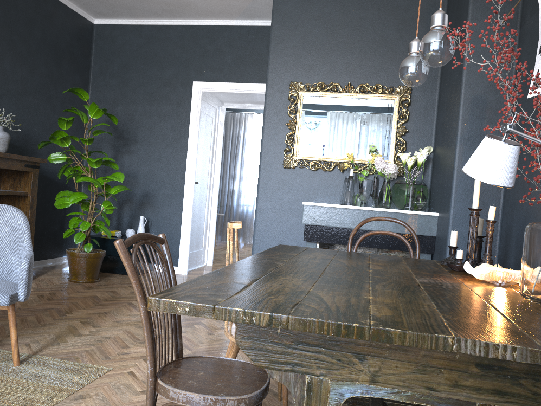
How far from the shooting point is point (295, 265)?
1.79 metres

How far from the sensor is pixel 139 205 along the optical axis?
5825 millimetres

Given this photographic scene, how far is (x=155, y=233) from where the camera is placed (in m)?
5.78

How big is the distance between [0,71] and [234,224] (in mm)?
3732

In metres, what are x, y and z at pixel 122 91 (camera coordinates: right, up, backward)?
(-1.81, 1.36, -5.89)

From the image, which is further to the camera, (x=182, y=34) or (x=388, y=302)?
(x=182, y=34)

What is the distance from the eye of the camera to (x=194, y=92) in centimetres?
566

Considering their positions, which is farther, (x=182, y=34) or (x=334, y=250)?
(x=182, y=34)

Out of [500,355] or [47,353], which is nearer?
[500,355]

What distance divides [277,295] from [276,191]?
3163 millimetres

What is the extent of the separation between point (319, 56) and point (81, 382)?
10.6 feet

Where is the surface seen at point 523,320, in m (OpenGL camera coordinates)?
(0.60, -0.28, -1.14)

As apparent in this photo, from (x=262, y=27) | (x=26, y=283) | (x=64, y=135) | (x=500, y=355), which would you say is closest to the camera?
(x=500, y=355)

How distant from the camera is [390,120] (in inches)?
162

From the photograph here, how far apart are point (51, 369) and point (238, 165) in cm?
809

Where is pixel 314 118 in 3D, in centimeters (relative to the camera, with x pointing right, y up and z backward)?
(38, 74, -425)

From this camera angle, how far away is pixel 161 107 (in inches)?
228

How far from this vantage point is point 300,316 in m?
0.98

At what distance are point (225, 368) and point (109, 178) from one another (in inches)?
146

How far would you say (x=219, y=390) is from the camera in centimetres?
138

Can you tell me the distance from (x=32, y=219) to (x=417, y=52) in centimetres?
397

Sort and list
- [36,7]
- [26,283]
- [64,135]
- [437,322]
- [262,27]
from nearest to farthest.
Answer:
[437,322] → [26,283] → [64,135] → [36,7] → [262,27]

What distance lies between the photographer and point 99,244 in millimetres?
5343
